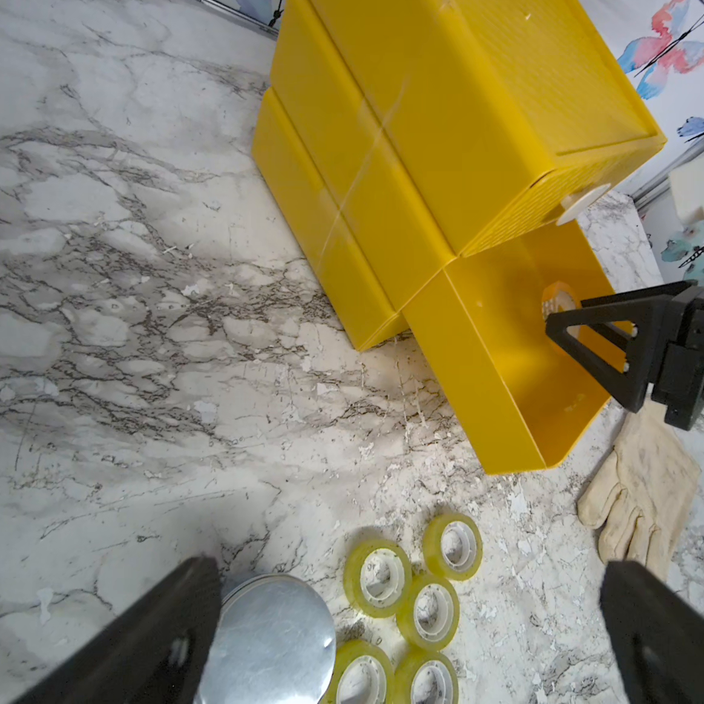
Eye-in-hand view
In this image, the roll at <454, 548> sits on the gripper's right.
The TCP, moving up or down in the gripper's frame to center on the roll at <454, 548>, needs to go 21.1 centimetres down.
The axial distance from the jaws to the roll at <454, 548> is 17.6 centimetres.
